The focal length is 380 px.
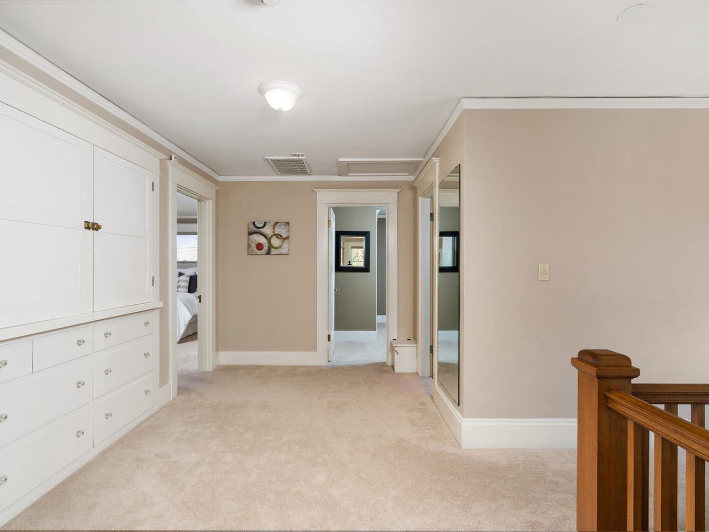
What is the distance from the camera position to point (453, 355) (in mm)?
2867

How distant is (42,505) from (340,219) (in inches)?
212

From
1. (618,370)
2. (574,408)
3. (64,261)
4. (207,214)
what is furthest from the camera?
(207,214)

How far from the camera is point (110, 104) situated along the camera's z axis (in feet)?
8.56

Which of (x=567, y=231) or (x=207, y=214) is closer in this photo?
(x=567, y=231)

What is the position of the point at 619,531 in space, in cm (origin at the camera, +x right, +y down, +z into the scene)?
(79, 79, 113)

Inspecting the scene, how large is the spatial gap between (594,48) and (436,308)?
6.84ft

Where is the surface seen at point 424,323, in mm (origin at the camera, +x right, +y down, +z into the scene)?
(781, 647, 4254)

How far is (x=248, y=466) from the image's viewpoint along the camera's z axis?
7.59 feet

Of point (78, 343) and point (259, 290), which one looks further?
point (259, 290)

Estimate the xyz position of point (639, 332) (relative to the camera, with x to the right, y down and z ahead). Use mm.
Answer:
(1933, 449, 2574)

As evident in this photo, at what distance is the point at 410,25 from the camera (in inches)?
69.6

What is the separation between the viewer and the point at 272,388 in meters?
3.82

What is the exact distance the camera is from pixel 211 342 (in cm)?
448

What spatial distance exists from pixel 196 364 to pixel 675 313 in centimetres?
481

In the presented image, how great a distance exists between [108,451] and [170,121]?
241 centimetres

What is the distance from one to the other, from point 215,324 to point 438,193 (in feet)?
9.91

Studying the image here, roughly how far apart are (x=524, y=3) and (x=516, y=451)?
2.55 m

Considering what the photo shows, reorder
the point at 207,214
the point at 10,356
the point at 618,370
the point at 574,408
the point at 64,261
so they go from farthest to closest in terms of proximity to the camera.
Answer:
the point at 207,214 > the point at 574,408 > the point at 64,261 > the point at 10,356 > the point at 618,370

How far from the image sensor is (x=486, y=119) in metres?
2.58

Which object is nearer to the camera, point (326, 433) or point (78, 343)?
point (78, 343)

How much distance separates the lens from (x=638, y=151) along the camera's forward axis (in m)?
2.57

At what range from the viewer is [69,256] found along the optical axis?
224 centimetres
